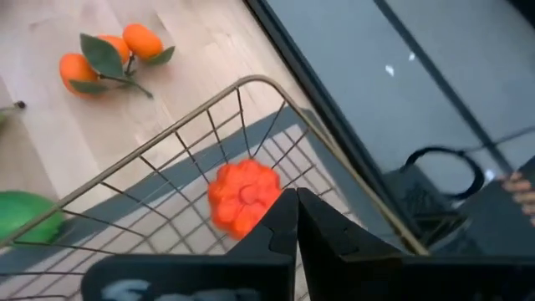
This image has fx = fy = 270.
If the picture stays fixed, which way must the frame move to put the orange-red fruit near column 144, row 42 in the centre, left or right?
left

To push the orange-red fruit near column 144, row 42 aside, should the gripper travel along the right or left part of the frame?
left

